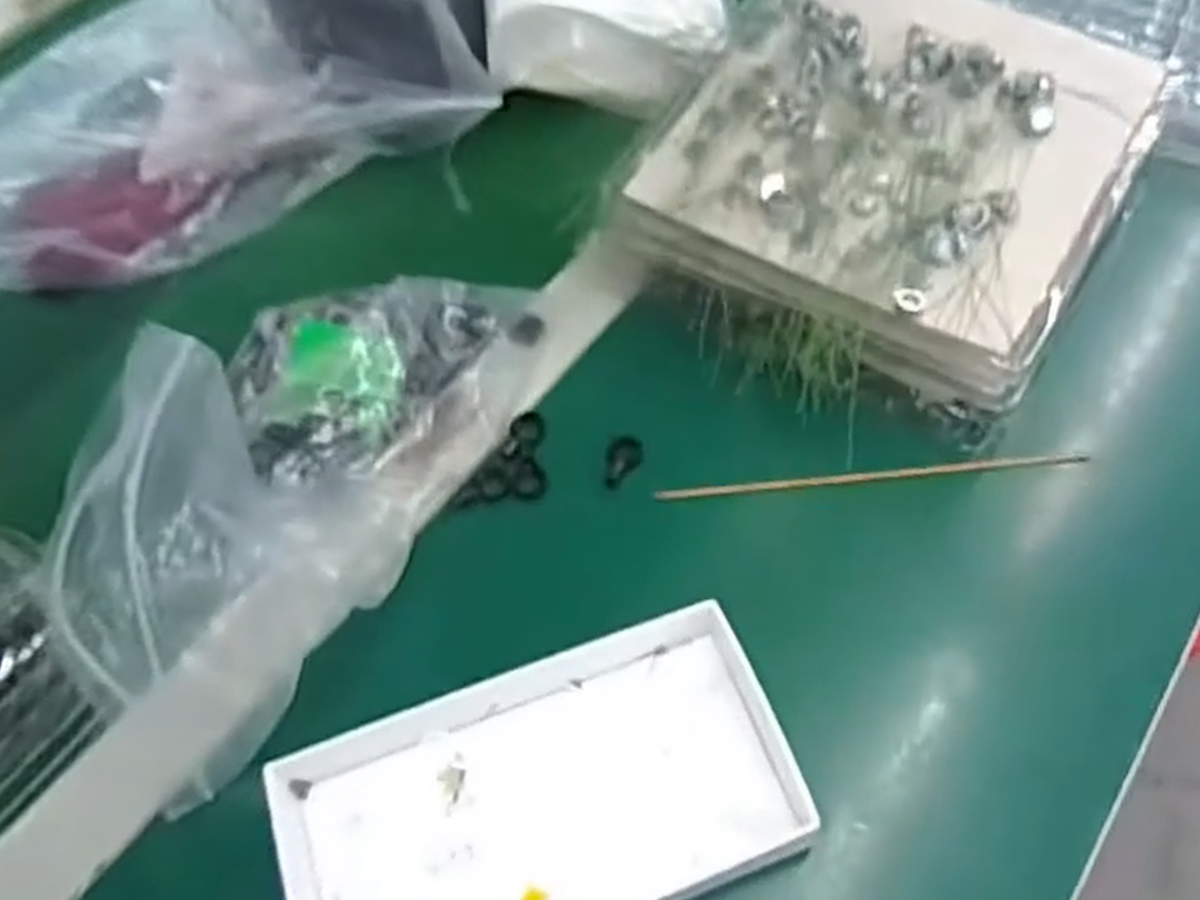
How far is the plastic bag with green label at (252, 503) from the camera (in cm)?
40.0
